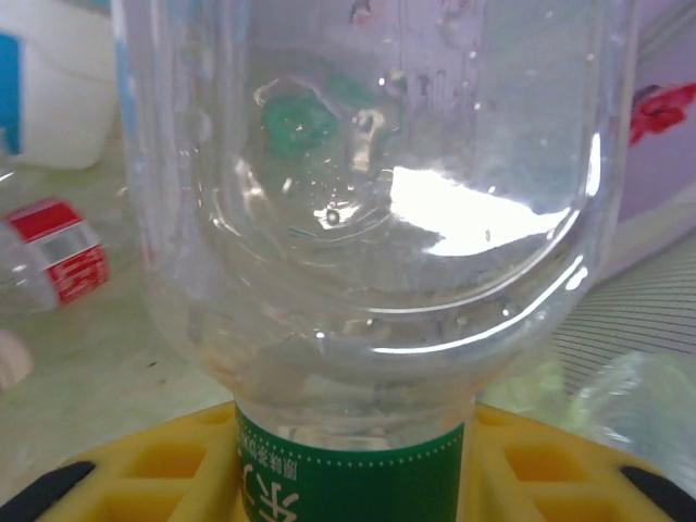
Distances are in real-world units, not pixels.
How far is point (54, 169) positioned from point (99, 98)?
3.35 inches

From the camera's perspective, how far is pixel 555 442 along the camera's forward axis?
7.1cm

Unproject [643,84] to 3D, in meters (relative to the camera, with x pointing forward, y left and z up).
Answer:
(0.678, -0.474, 0.283)

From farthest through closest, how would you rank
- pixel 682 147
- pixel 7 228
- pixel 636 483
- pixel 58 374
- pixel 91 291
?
pixel 682 147 → pixel 91 291 → pixel 58 374 → pixel 7 228 → pixel 636 483

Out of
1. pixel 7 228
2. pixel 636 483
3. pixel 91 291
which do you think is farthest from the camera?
pixel 91 291

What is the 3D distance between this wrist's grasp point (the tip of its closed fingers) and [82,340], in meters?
0.25

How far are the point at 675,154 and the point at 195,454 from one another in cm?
79.3

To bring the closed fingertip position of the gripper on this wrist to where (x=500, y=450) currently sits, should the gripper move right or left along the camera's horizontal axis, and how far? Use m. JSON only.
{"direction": "right", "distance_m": 0.024}

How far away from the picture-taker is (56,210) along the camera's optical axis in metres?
0.24

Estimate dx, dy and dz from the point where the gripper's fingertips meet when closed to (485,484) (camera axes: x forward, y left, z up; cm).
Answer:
(-3.4, -1.9, -0.2)

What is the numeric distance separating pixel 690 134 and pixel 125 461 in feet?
2.65

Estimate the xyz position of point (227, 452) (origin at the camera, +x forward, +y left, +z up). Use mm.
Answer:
(68, 19, -31)

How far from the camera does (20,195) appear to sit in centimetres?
29.1

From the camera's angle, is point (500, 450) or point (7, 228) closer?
point (500, 450)

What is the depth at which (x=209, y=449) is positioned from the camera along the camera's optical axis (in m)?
0.07

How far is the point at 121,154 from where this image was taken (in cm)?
35.0

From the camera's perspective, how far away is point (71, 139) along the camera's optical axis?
287 millimetres

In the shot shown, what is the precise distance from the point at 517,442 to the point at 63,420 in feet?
0.88

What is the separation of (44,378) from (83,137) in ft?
0.52

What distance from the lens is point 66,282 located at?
0.780 ft

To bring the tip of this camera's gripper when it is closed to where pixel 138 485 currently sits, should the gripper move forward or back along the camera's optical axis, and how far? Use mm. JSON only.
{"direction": "back", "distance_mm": 37}

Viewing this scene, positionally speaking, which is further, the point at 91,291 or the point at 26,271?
the point at 91,291

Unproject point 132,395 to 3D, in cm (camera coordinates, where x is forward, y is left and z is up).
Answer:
(27.1, 13.8, -8.6)

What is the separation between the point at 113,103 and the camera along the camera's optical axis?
273mm

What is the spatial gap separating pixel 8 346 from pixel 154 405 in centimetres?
9.0

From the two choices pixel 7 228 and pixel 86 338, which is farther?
pixel 86 338

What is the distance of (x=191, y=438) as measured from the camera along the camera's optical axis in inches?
2.85
